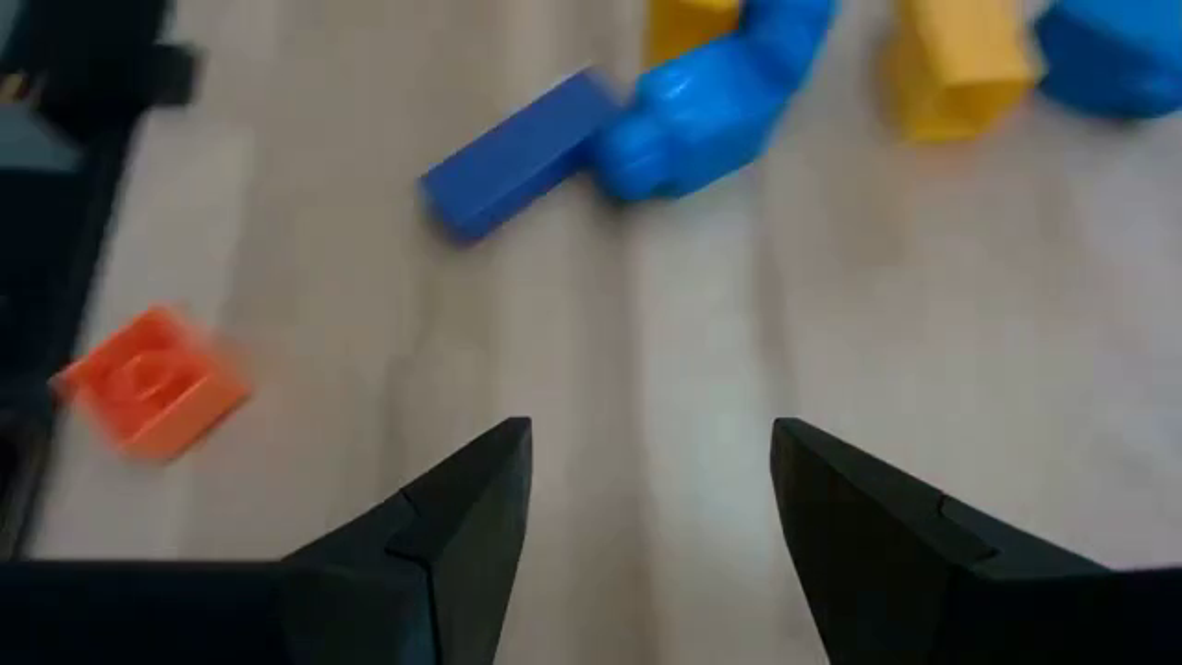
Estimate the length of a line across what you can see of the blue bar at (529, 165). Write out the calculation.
Physical span ≈ 2.7 cm
Opposite edges: (501, 122), (547, 191)
Span in pixels = √((547 − 501)² + (191 − 122)²) = 83 px
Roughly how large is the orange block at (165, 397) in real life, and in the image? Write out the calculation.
Physical span ≈ 3.9 cm
Opposite edges: (111, 335), (202, 439)
Span in pixels = √((202 − 111)² + (439 − 335)²) = 138 px
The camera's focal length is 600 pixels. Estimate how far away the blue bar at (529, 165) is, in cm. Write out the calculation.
Depth = focal length × physical span ÷ span in pixels = 600 × 2.7 ÷ 83 = 19.5 cm
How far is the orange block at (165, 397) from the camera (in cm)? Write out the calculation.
Depth = focal length × physical span ÷ span in pixels = 600 × 3.9 ÷ 138 = 17.0 cm
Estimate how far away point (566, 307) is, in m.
0.198
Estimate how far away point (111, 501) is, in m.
0.176
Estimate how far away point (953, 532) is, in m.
0.065
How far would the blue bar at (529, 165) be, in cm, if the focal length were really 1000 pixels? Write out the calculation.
Depth = focal length × physical span ÷ span in pixels = 1000 × 2.7 ÷ 83 = 32.5 cm
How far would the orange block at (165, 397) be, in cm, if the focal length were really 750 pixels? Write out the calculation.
Depth = focal length × physical span ÷ span in pixels = 750 × 3.9 ÷ 138 = 21.2 cm
